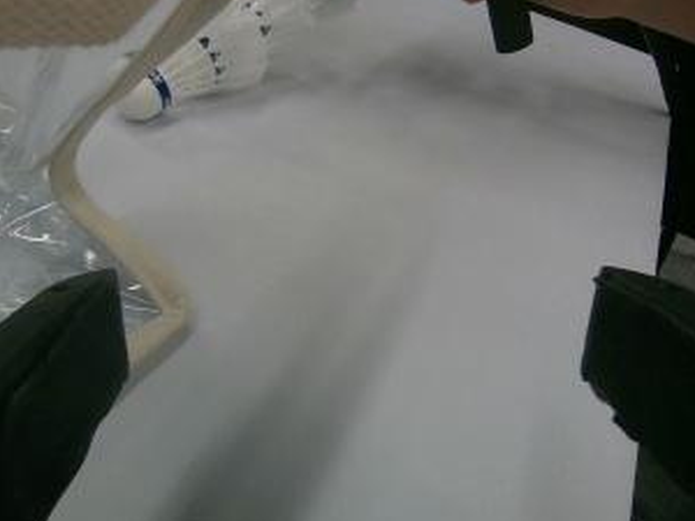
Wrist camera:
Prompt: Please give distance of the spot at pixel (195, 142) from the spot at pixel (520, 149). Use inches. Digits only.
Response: 7.7

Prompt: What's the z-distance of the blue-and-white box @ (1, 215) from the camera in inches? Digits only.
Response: not found

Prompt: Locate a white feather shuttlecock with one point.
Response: (198, 68)

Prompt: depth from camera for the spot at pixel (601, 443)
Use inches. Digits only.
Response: 7.2

